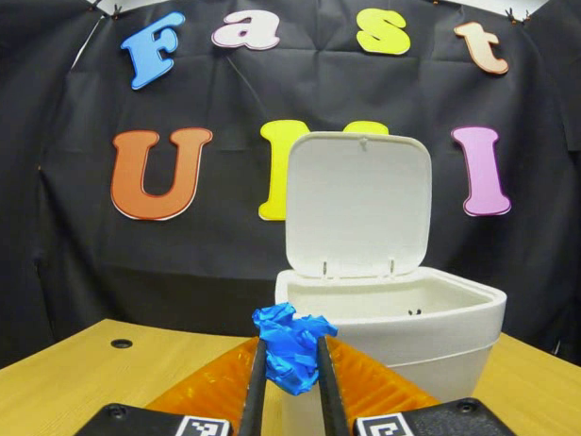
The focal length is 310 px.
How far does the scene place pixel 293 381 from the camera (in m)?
0.119

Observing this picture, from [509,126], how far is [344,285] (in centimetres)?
80.5

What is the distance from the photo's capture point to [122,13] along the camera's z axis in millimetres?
782

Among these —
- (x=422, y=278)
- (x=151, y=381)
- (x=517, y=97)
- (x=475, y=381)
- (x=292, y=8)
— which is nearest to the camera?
(x=475, y=381)

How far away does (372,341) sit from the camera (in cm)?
17.4

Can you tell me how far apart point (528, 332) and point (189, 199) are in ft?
3.486

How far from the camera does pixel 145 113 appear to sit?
78.9cm

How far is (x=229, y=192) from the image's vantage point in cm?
76.2

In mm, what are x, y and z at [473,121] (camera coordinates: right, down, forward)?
(553, -331, 750)

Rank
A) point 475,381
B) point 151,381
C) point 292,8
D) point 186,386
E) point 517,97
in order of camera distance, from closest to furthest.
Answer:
point 186,386, point 475,381, point 151,381, point 517,97, point 292,8

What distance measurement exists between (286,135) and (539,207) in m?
0.772

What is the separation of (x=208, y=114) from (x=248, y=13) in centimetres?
46.6

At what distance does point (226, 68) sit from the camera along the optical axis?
2.602ft

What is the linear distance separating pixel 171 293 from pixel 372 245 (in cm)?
55.2

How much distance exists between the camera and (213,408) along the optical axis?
0.076 m

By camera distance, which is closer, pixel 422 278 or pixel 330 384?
pixel 330 384

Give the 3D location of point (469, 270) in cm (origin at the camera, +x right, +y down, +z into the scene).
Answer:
(50.2, 16.9, 73.1)

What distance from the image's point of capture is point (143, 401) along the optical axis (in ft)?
1.172

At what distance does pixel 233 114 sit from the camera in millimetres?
788

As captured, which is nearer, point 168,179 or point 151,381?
point 151,381

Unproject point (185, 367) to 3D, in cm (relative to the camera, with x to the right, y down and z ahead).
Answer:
(-20.6, 33.3, 49.8)

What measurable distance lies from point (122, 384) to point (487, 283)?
914 millimetres

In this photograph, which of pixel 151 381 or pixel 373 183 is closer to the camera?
pixel 373 183
